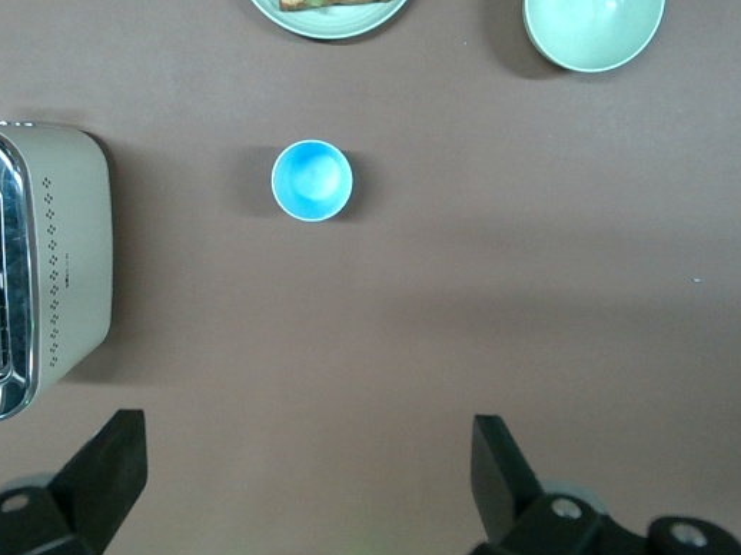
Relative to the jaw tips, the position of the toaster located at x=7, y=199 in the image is higher.
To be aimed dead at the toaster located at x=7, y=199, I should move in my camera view up.
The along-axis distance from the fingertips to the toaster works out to 27.3cm.
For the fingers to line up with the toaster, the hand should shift 25.4cm left.
